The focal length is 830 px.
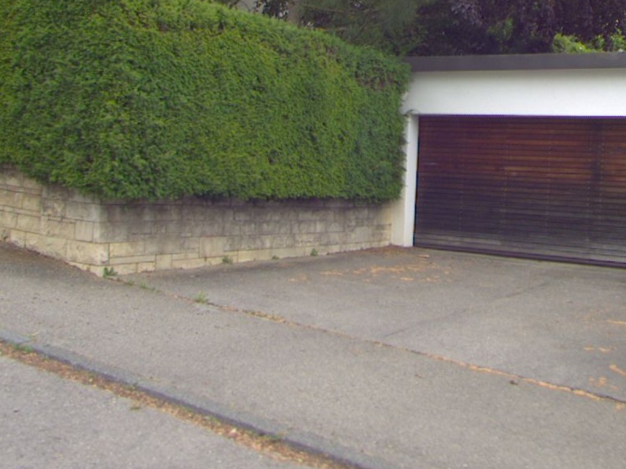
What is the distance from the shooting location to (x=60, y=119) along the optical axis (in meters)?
7.70

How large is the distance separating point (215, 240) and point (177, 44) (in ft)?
7.34

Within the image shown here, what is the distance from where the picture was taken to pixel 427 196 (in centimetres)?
1237

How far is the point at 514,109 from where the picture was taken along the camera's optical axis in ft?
36.7

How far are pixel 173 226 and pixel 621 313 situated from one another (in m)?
4.47

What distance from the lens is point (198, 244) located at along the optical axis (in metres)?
8.85

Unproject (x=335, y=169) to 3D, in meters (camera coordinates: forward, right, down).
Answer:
(10.24, 0.29, -0.78)

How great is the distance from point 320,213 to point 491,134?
9.38 ft

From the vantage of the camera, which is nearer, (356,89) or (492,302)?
(492,302)

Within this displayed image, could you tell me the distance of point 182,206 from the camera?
8.64m

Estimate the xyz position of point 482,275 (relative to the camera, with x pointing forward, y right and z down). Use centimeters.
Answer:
(981, 202, 46)

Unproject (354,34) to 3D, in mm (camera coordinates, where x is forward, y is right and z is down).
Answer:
(12408, 644, -2933)

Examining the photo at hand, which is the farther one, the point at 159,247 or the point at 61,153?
the point at 159,247

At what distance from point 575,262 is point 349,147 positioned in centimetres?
350

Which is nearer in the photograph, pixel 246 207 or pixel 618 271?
pixel 246 207

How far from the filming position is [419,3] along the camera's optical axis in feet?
37.8

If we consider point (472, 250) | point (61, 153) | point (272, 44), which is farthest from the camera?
point (472, 250)

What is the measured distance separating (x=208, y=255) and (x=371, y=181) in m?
2.99

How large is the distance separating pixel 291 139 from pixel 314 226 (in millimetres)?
1537

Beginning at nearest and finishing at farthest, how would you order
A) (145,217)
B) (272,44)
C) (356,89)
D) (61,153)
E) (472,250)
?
(61,153), (145,217), (272,44), (356,89), (472,250)

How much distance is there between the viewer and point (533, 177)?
11.4 m

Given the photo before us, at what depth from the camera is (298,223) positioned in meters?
10.3

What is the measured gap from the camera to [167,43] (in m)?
7.62
